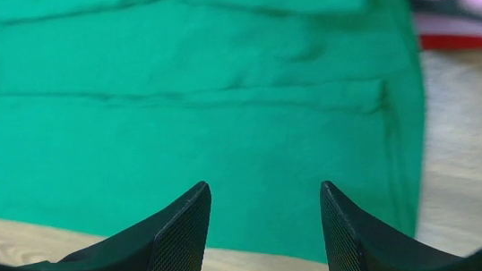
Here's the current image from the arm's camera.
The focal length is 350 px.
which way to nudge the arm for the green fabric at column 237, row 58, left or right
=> Left
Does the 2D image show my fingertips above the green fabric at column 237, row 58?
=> No
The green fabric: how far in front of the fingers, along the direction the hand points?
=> Approx. 0.117 m
